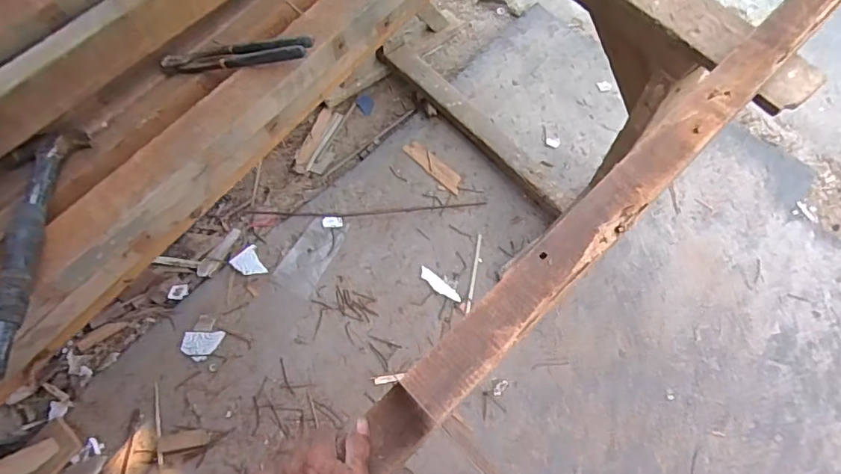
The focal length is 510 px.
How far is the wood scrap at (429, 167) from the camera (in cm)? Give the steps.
Endpoints: (404, 145), (459, 191)
Real size: about 21.7 cm
Size in pixels = sqrt((459 - 404)^2 + (191 - 145)^2) = 72 px
Depth = focal length * real size / size in pixels = 510 * 21.7 / 72 = 153.7 cm
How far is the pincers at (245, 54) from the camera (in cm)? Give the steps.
Endpoints: (159, 65), (313, 45)
Real size: about 19.9 cm
Size in pixels = sqrt((313 - 159)^2 + (65 - 45)^2) = 155 px
Depth = focal length * real size / size in pixels = 510 * 19.9 / 155 = 65.5 cm
